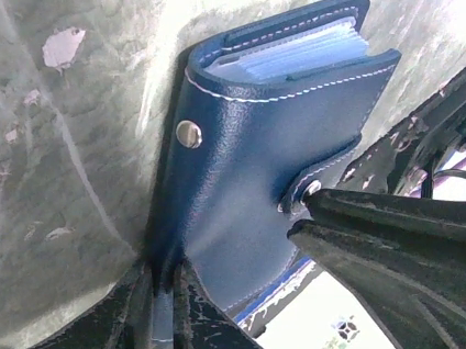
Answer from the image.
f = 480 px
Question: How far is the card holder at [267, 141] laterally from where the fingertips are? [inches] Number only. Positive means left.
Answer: -1.1

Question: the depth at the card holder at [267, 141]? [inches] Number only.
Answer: 4.8

